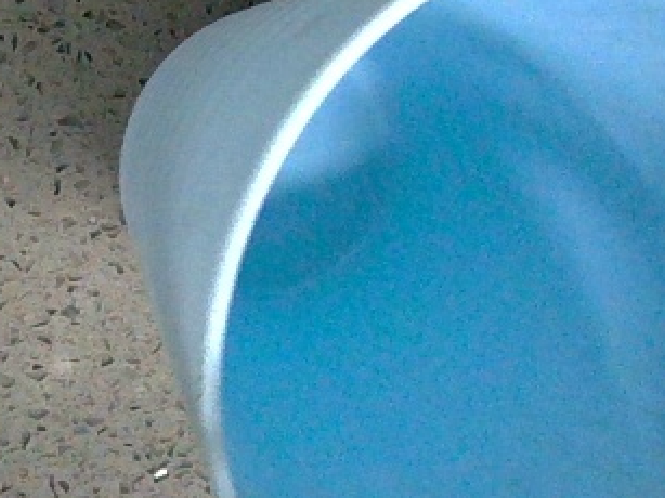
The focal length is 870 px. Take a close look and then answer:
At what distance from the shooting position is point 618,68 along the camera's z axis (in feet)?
0.38

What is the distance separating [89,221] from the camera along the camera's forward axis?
0.16 metres

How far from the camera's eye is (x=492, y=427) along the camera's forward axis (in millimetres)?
128

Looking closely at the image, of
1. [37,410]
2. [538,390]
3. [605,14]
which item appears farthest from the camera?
[37,410]

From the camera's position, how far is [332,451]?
0.12 meters

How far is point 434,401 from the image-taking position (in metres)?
0.14

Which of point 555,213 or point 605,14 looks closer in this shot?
point 605,14

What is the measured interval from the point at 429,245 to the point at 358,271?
0.02 m

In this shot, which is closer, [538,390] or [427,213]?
[538,390]

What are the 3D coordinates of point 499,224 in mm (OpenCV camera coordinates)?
(27, -4, 148)

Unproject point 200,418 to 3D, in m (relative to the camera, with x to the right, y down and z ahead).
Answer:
(-0.012, 0.015, 0.077)

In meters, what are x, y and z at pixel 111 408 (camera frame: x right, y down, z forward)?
(-0.042, 0.030, 0.163)

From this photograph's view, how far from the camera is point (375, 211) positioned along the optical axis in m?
0.17

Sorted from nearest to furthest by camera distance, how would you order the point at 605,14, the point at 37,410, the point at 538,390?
1. the point at 605,14
2. the point at 538,390
3. the point at 37,410

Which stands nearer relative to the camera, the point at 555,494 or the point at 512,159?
the point at 555,494

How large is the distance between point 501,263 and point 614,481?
0.04 m

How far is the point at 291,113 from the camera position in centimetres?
7.1

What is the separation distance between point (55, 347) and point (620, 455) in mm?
97

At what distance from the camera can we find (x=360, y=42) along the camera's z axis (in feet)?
0.23

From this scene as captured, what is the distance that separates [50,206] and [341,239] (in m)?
0.06

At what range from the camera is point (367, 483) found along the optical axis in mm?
119

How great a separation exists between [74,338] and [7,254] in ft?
0.07

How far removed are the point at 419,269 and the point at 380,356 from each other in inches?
0.75
